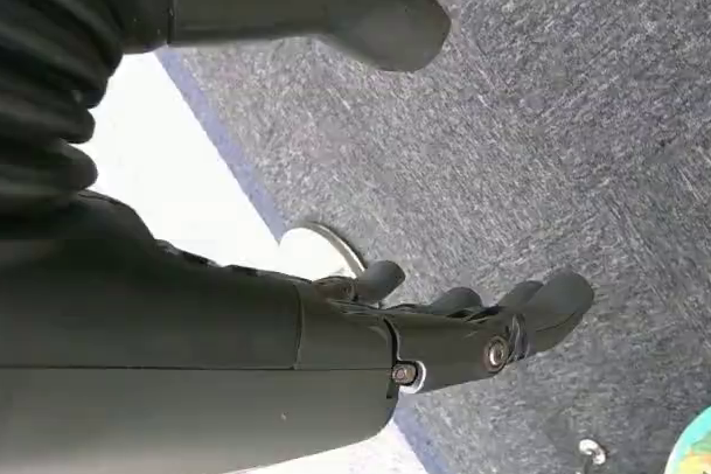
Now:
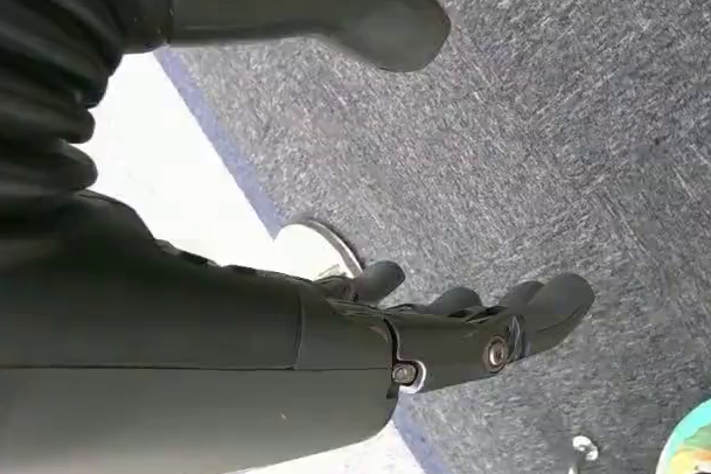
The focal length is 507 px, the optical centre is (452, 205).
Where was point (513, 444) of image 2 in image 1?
[519, 448]
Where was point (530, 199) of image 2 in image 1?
[535, 202]
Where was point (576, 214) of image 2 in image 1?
[580, 217]
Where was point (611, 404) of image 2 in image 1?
[617, 407]
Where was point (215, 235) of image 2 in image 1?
[219, 237]
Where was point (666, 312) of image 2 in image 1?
[672, 315]
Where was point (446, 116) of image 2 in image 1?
[451, 119]
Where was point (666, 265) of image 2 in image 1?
[672, 268]
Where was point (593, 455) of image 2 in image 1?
[601, 459]
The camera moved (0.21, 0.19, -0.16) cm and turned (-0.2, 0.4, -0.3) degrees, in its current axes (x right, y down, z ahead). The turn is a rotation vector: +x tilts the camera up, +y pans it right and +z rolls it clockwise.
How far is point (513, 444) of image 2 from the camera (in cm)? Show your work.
Match in image 1: (519, 448)
Lens distortion: small
Without the rotation = (519, 448) rotated by (0.2, -0.4, 0.3) degrees = (514, 446)
Parallax in y = 446 - 444 = 2 px, too small to triangulate
Depth ≈ 107.9 cm
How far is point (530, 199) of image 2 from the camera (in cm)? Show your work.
Match in image 1: (535, 202)
Lens distortion: small
Without the rotation = (535, 202) rotated by (0.2, -0.4, 0.3) degrees = (531, 201)
Parallax in y = 201 - 199 = 2 px, too small to triangulate
Depth ≈ 78.3 cm
